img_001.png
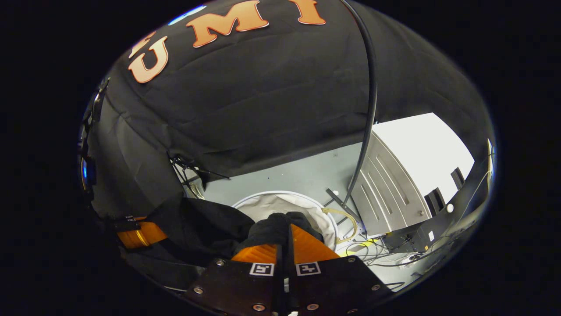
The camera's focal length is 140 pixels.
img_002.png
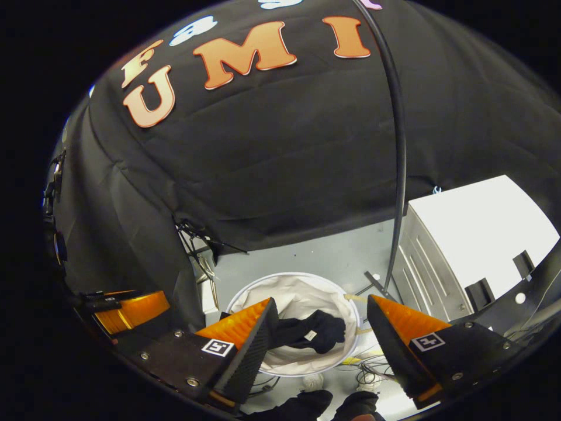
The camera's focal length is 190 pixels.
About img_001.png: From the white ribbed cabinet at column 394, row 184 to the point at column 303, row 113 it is 66 centimeters.
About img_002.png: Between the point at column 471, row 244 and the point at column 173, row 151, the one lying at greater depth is the point at column 173, row 151.
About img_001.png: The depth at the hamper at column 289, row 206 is 45 centimeters.
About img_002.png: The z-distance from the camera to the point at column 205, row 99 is 61 centimeters.
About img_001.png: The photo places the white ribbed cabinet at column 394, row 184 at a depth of 36 centimeters.
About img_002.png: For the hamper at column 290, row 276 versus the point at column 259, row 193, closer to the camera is the hamper at column 290, row 276.
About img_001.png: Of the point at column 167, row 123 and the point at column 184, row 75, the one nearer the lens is the point at column 184, row 75.
